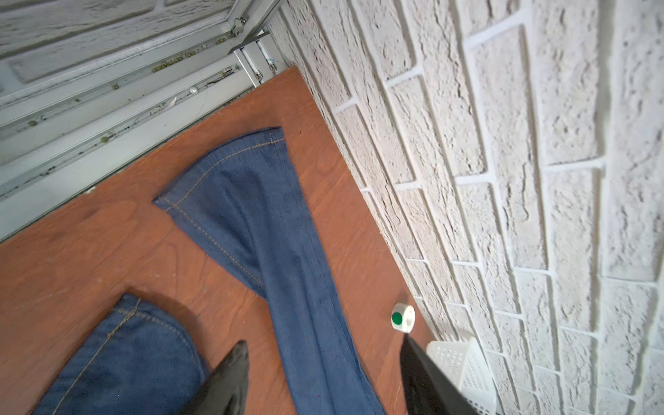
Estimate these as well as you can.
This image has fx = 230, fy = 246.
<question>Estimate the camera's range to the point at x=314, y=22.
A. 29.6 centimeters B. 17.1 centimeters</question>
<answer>A</answer>
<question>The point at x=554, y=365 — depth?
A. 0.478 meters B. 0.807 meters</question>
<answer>A</answer>
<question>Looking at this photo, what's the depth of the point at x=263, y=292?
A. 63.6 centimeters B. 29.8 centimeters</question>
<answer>B</answer>
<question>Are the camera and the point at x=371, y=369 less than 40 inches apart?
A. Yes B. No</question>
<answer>A</answer>
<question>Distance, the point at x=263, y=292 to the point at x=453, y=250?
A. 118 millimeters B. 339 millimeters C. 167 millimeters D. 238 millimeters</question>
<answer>B</answer>
